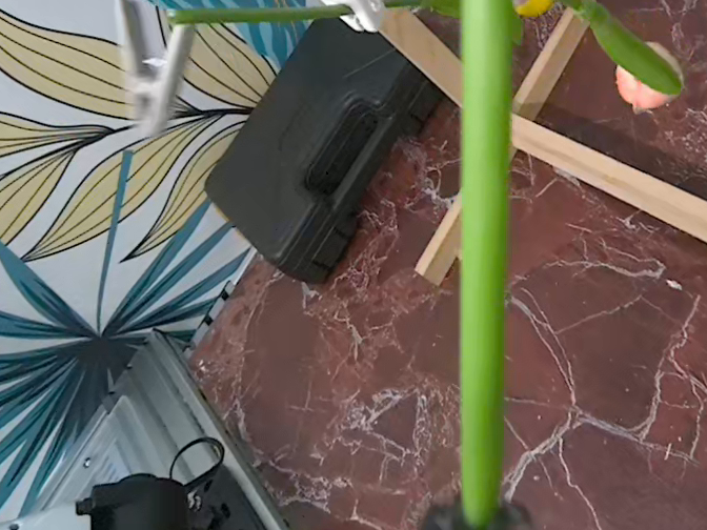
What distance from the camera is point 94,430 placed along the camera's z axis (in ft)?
2.834

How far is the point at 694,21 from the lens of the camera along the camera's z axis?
51.3 cm

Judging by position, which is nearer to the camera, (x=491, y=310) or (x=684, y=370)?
(x=491, y=310)

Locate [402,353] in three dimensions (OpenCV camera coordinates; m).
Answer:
(0.045, 0.065, 0.609)

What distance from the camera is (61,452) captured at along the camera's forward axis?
0.873 m

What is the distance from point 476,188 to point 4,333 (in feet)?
2.595

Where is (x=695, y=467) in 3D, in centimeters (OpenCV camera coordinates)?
(20.7, 11.2, 42.2)

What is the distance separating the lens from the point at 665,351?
0.456 m

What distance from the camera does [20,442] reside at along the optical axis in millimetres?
843

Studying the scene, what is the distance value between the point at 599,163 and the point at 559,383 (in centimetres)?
14.7

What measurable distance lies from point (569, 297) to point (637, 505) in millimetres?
138

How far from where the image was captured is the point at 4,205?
0.725 metres

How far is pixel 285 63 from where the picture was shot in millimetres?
775

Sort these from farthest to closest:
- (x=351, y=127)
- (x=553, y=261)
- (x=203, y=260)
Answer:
1. (x=203, y=260)
2. (x=351, y=127)
3. (x=553, y=261)

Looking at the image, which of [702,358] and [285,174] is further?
[285,174]

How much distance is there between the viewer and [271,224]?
2.245ft

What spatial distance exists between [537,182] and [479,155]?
0.522 metres

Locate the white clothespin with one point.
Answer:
(145, 62)
